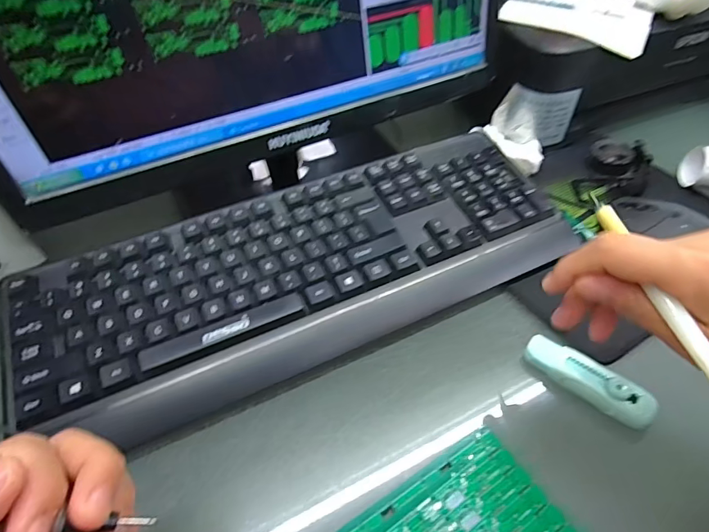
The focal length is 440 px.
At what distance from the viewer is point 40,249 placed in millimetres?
392

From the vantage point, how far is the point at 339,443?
29.2 centimetres

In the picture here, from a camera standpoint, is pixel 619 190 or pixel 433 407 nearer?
pixel 433 407

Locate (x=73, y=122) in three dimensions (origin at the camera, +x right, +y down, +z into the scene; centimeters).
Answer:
(-29.8, -15.3, 49.2)

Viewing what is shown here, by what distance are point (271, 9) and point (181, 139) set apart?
4.67 inches

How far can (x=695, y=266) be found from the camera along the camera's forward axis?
18.4cm

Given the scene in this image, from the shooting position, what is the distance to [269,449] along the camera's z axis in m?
0.289

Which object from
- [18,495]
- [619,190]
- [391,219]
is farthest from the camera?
[619,190]

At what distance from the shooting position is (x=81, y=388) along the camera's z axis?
29.1cm

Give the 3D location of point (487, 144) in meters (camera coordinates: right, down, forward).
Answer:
(0.135, -0.122, 0.440)

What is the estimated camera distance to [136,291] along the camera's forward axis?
0.331 meters

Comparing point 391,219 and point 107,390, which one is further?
point 391,219

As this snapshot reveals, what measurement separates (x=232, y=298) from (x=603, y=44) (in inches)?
15.93

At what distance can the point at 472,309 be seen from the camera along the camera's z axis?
35.3 centimetres

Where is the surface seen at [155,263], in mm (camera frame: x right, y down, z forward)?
(-149, -2, 344)

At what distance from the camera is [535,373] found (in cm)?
31.1

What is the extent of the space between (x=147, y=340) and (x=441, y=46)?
353 mm

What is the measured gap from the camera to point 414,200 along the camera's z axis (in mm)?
386

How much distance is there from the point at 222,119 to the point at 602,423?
0.359 metres

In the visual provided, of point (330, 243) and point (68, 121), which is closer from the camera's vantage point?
point (330, 243)

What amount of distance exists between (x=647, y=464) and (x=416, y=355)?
16.4 cm

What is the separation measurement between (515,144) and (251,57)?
352 millimetres

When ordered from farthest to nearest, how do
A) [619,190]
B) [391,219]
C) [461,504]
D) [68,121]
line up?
[68,121] → [619,190] → [391,219] → [461,504]
